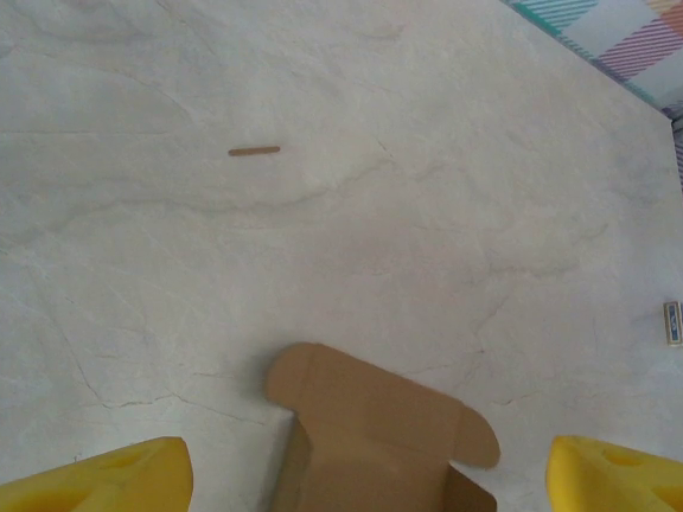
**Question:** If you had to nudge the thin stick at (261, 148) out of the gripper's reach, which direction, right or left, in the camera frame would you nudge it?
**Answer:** left

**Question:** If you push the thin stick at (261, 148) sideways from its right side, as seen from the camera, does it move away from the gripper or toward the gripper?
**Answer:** away from the gripper

